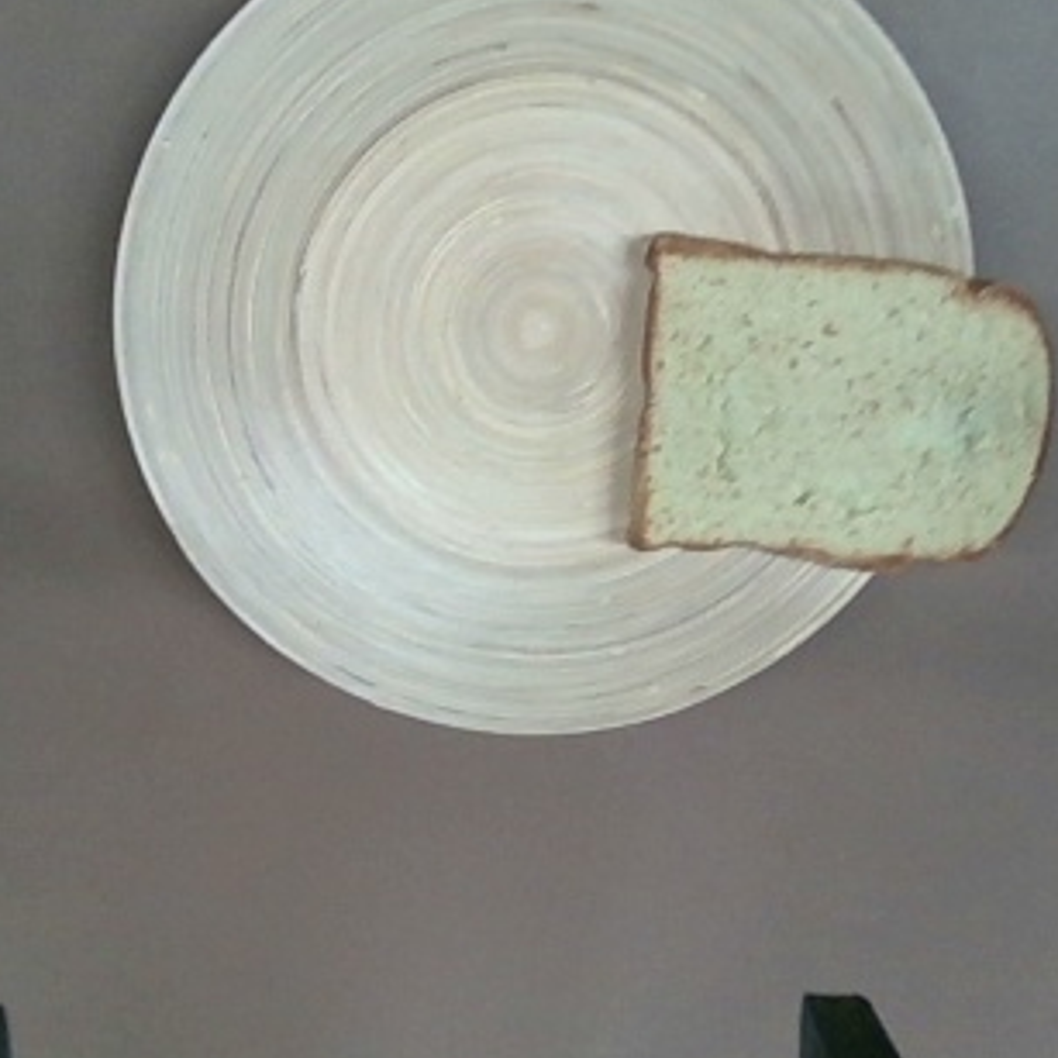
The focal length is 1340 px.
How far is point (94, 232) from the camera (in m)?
0.483
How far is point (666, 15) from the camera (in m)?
0.454
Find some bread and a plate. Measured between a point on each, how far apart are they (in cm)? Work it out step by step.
Bread: pixel (832, 404), depth ≈ 47.7 cm
Plate: pixel (418, 370), depth ≈ 50.0 cm
Gap in the image plane ≈ 15.0 cm
Depth gap = 50.0 - 47.7 = 2.3 cm
Straight-line distance = √(gap in the image plane² + depth gap²) = √(15.0² + 2.3²) = 15.2 cm
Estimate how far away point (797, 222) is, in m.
0.486
